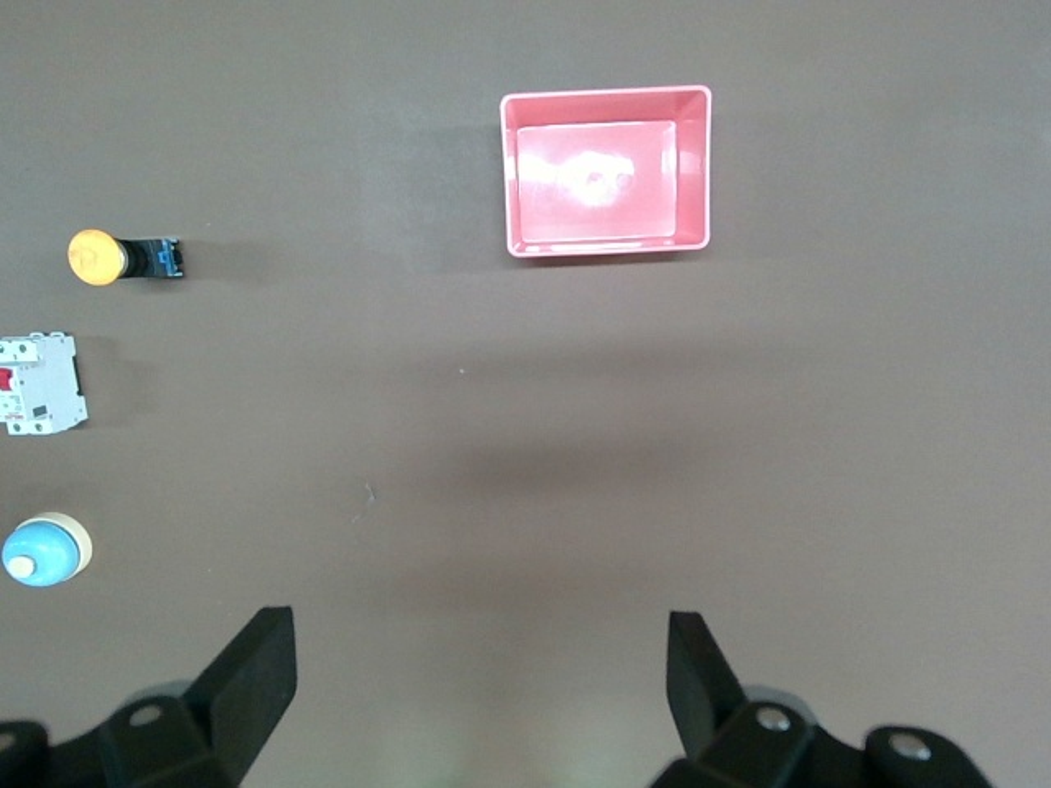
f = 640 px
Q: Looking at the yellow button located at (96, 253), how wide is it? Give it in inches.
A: Probably around 1.6 in.
